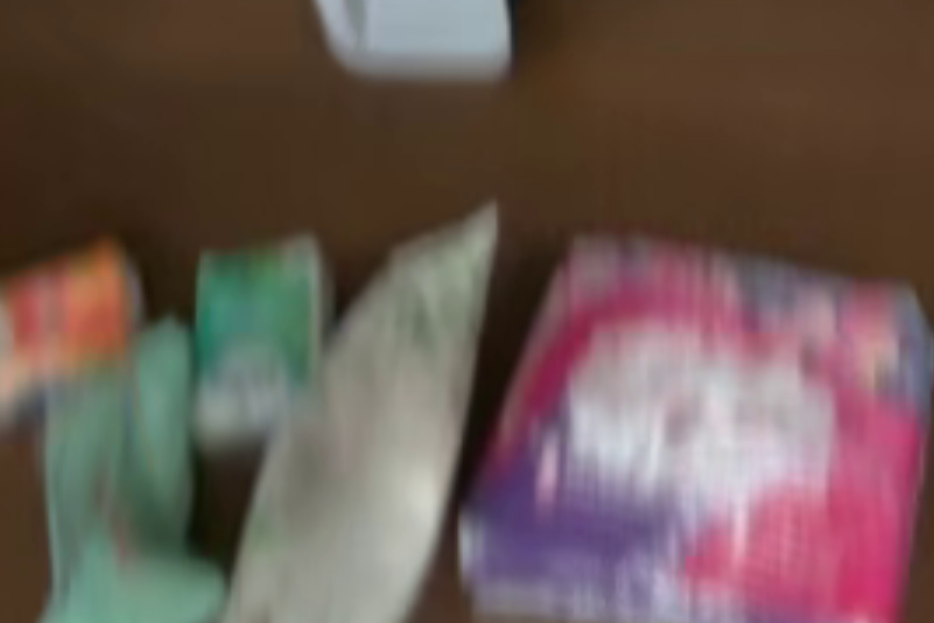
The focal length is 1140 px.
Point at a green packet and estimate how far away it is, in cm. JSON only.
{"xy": [260, 288], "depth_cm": 44.9}
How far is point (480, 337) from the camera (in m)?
0.455
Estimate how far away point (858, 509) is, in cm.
33.5
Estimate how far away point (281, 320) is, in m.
0.438
